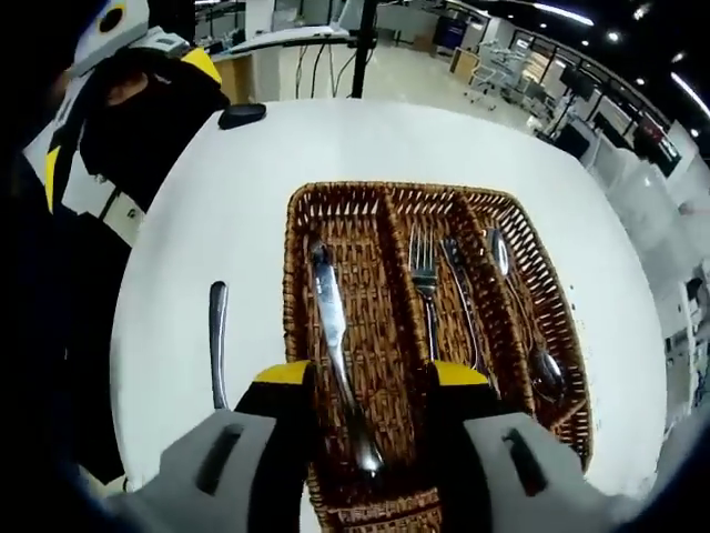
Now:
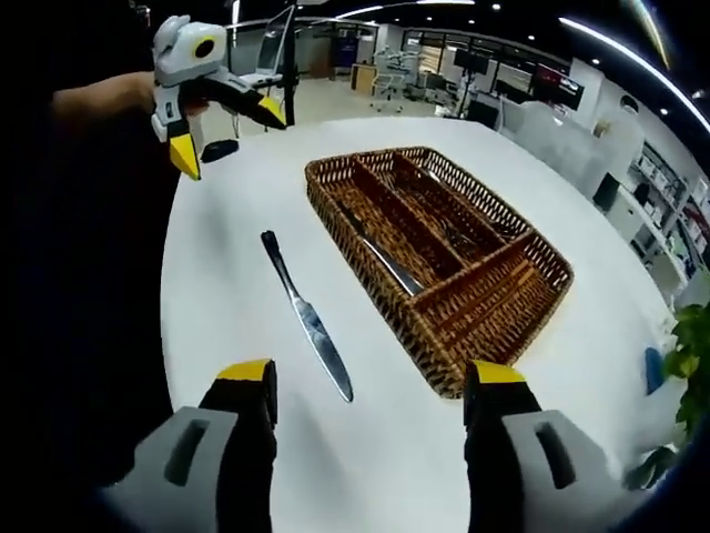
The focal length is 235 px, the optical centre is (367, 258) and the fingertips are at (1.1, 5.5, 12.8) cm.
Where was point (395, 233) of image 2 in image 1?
[391, 359]
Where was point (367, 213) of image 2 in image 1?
[366, 302]
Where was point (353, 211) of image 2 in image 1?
[345, 292]
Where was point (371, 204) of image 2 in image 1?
[381, 283]
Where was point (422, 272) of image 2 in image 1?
[396, 436]
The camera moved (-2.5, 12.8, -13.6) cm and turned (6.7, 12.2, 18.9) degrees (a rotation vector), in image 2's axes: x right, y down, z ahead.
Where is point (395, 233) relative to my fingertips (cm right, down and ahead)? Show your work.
Same point in image 1: (391, 359)
Lens distortion: small
Corrected for the turn = (391, 359) rotated by (-6.7, -12.2, -18.9) degrees = (379, 385)
Shift in y = 385 - 233 = 152 px
Pixels from centre = 385 - 258 = 127 px
Depth = (focal length × move down - pixels from centre × move ahead) / shift = (235 × 12.8 - 127 × (-13.6)) / 152 = (3008 - (-1727.2)) / 152 = 4735.2 / 152 = 31.2 cm
Right of the camera = (x - centre x) × depth / focal length = (395 - 367) × 31.2 / 235 = 3.7 cm
Down from the camera = (y - centre y) × depth / focal length = (233 - 258) × 31.2 / 235 = -3.3 cm
From the fingertips = (right, down, depth) - fingertips = (3.7, -3.3, 31.2) - (1.1, 5.5, 12.8) = (2.6, -8.8, 18.4) cm
If I closed now, would that point be between the fingertips? no
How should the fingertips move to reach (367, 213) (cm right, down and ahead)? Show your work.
Same point in image 1: (366, 302)
Lens distortion: small
Corrected for the turn = (366, 302) rotated by (-6.7, -12.2, -18.9) degrees = (335, 338)
Shift in y = 338 - 213 = 125 px
Pixels from centre = 338 - 258 = 80 px
Depth = (focal length × move down - pixels from centre × move ahead) / shift = (235 × 12.8 - 80 × (-13.6)) / 125 = (3008 - (-1088)) / 125 = 4096 / 125 = 32.8 cm
Right of the camera = (x - centre x) × depth / focal length = (367 - 367) × 32.8 / 235 = 0.0 cm
Down from the camera = (y - centre y) × depth / focal length = (213 - 258) × 32.8 / 235 = -6.3 cm
From the fingertips = (right, down, depth) - fingertips = (0.0, -6.3, 32.8) - (1.1, 5.5, 12.8) = (-1.1, -11.8, 20.0) cm
If I closed now, would that point be between the fingertips? no
